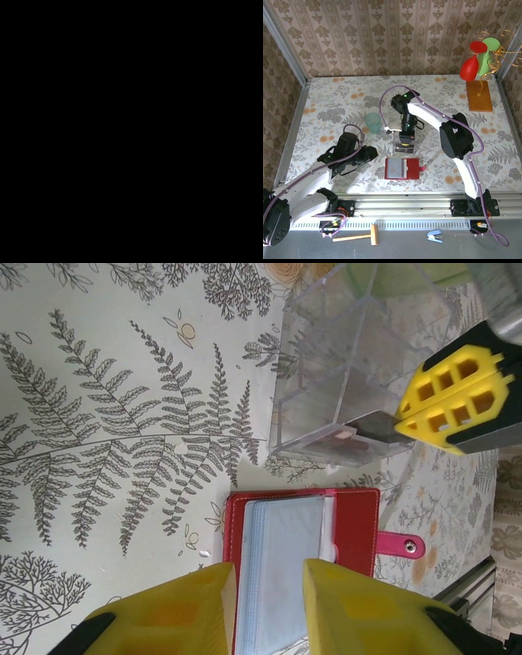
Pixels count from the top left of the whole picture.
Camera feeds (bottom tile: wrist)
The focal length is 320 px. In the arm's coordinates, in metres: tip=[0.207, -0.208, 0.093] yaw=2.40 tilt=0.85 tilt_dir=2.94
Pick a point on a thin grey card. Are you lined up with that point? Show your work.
Thin grey card: at (371, 426)
Where the gripper would land if lowered straight down: (153, 526)
Error right in the image ~ 0.108 m
Error up in the image ~ 0.047 m
Image right, in the arm's axes = (cos(yaw), sin(yaw)) = (cos(2.40), sin(2.40)) = (-0.737, 0.675)
Image up, in the arm's axes = (-sin(yaw), cos(yaw)) = (-0.675, -0.737)
Move = error right * image right + error up * image up = 0.108 * (-0.737, 0.675) + 0.047 * (-0.675, -0.737) = (-0.111, 0.038) m
Goal = tip + move = (0.207, -0.208) + (-0.111, 0.038) = (0.096, -0.170) m
Distance to move = sqrt((-0.111)**2 + 0.038**2) = 0.117 m
Lined up (within 0.02 m)? 0.117 >= 0.02, so no
